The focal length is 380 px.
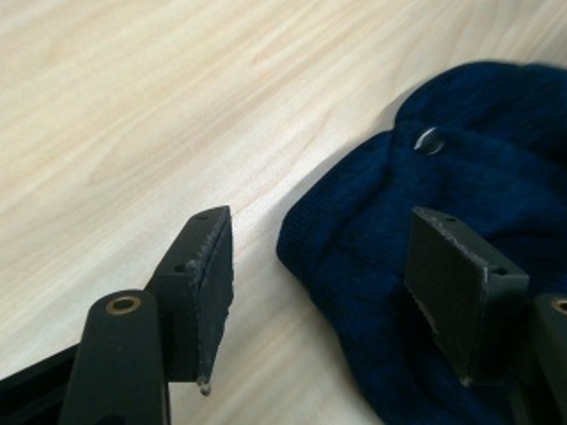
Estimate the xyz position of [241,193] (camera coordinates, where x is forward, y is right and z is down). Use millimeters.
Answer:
(171, -18, -8)

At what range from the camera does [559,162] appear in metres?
0.17

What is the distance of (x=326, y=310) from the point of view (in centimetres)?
13.3

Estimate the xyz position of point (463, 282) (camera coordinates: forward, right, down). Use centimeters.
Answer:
(7.5, 3.5, 1.4)

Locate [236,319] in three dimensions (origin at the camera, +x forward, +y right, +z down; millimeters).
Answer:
(151, -18, 42)

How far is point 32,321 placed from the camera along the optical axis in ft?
0.47

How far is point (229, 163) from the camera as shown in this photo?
176mm

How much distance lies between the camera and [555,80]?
177 millimetres

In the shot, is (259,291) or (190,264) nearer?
(190,264)

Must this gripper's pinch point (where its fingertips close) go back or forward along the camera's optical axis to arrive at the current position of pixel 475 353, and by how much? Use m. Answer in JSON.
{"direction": "back", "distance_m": 0.040}

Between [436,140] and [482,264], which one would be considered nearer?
[482,264]

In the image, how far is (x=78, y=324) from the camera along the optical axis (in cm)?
14.4

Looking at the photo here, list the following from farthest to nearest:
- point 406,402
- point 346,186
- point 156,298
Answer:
point 346,186 → point 406,402 → point 156,298

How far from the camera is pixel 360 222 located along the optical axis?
143mm

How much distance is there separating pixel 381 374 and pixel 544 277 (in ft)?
0.20

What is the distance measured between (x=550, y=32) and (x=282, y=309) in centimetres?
23.9

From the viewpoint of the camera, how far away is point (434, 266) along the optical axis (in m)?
0.09

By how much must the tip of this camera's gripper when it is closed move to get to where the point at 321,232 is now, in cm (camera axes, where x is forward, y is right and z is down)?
(2.8, 0.3, 0.1)

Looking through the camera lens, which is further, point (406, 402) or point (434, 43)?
point (434, 43)

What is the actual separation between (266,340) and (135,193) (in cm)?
8.3

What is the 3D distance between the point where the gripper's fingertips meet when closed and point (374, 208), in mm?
43

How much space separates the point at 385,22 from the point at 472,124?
0.09 m

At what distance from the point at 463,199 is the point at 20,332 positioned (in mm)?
180

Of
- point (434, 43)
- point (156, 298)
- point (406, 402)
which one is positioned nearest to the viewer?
point (156, 298)

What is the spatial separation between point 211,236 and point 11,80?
0.16 m

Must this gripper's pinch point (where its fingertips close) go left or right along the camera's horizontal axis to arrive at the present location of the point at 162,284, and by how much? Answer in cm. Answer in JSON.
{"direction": "left", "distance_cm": 3.3}

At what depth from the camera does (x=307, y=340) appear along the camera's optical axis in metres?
0.15
